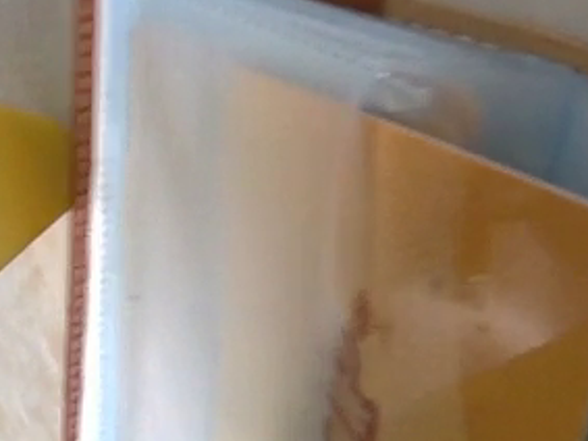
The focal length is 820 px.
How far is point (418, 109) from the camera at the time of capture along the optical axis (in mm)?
85

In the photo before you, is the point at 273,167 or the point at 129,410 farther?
the point at 129,410

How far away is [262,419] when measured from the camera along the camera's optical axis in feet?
0.36

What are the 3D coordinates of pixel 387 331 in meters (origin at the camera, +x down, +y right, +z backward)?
(0.012, 0.010, -0.088)

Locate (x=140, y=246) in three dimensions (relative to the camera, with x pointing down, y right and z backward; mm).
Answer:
(4, -24, -130)

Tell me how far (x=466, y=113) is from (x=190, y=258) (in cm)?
5.1

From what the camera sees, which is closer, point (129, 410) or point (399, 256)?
point (399, 256)

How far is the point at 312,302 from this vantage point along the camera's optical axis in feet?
0.32

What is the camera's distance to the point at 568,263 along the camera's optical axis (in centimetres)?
6.7

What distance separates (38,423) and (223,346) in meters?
0.12

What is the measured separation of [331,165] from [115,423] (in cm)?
8.1

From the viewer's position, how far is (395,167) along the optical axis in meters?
0.08

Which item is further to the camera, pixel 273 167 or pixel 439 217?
pixel 273 167

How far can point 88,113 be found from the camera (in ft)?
0.45

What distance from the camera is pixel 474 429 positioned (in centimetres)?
7.9

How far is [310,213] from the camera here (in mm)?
96

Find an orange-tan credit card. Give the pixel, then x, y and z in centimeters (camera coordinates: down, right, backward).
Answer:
(493, 365), at (1.4, 1.9, -7.6)

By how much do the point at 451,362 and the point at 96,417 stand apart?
9.7 centimetres
